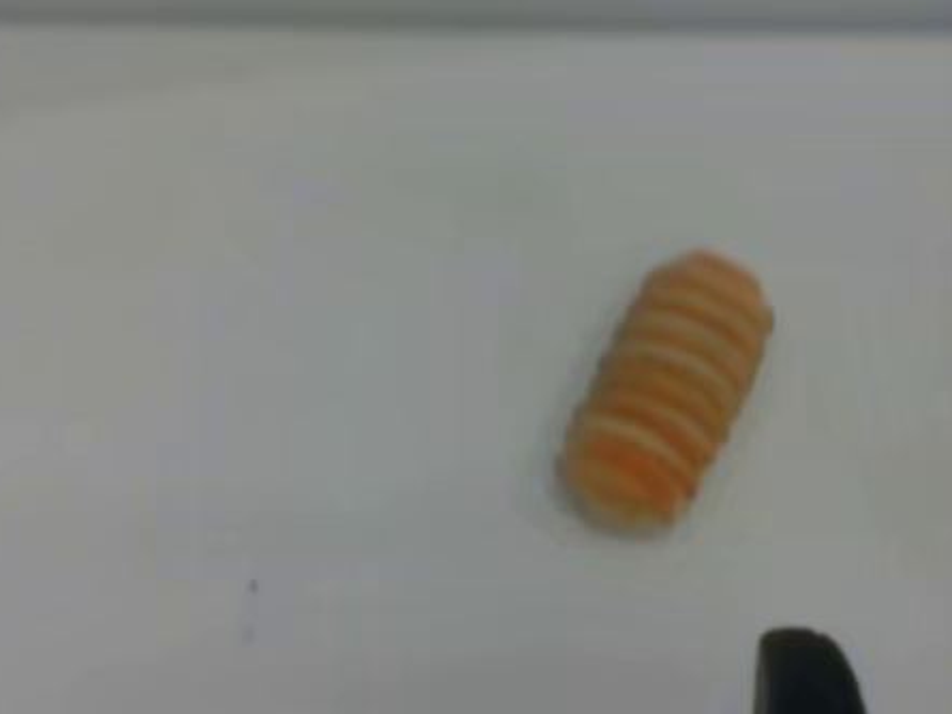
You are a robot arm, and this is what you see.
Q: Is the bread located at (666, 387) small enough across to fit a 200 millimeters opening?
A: Yes
